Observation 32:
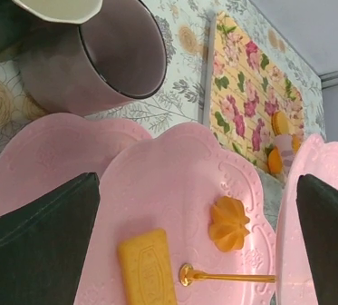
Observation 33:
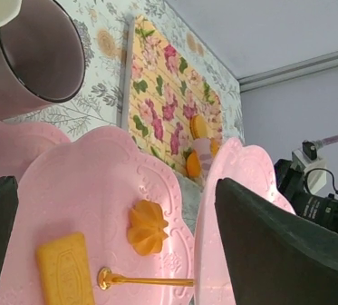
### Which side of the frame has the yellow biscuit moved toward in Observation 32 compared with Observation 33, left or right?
right

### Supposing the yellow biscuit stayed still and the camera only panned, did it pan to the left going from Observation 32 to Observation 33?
no

